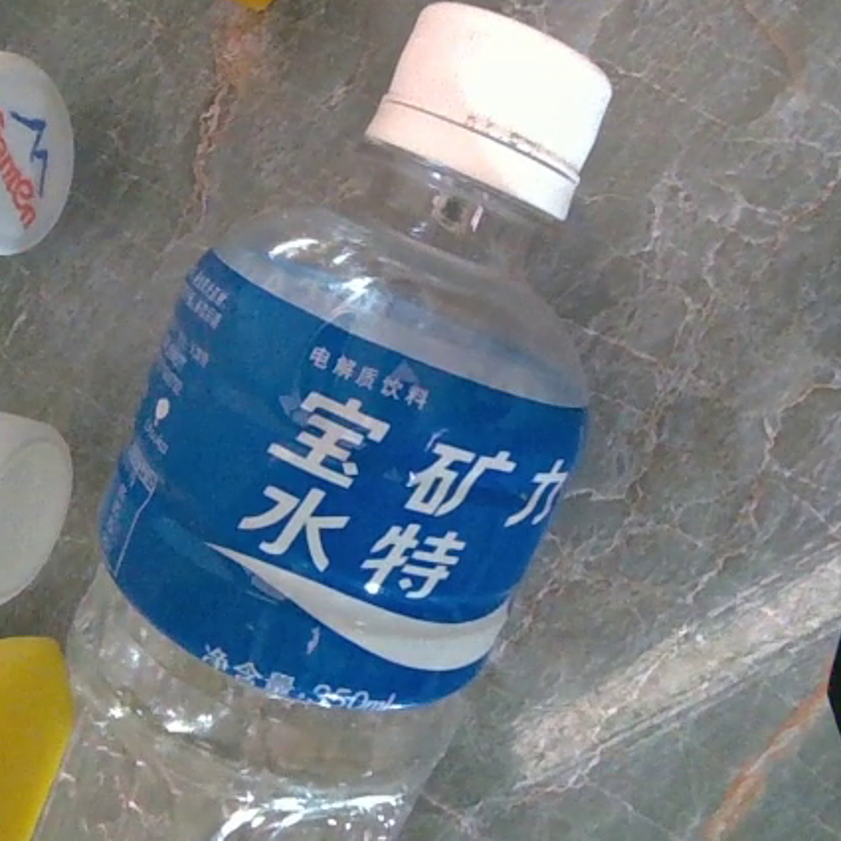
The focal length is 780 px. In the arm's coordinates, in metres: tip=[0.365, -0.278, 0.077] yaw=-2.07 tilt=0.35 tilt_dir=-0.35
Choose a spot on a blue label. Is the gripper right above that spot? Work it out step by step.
Blue label: pixel (345, 487)
Where the gripper would land: (450, 637)
Offset right in the picture ~ -0.011 m
Offset up in the picture ~ 0.022 m
Picture right, in the arm's axes = (cos(yaw), sin(yaw)) = (cos(-2.07), sin(-2.07)) = (-0.479, -0.878)
Picture up, in the arm's axes = (-sin(yaw), cos(yaw)) = (0.878, -0.479)
Move = offset right * picture right + offset up * picture up = -0.011 * (-0.479, -0.878) + 0.022 * (0.878, -0.479) = (0.025, -0.001) m
New position = tip + move = (0.365, -0.278) + (0.025, -0.001) = (0.390, -0.279) m
Length of the move = sqrt(0.025**2 + (-0.001)**2) = 0.025 m
Lined up (within 0.02 m)? 0.025 >= 0.02, so no
